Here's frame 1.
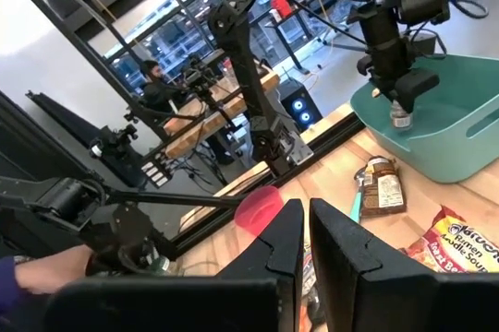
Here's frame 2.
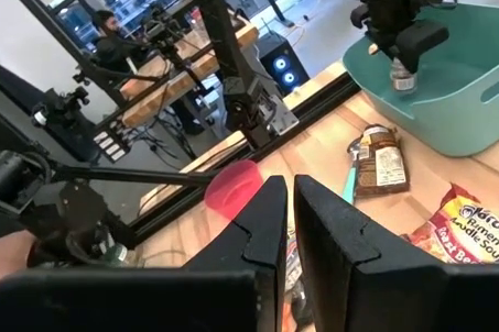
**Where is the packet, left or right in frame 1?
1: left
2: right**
2

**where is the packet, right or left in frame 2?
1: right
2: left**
1

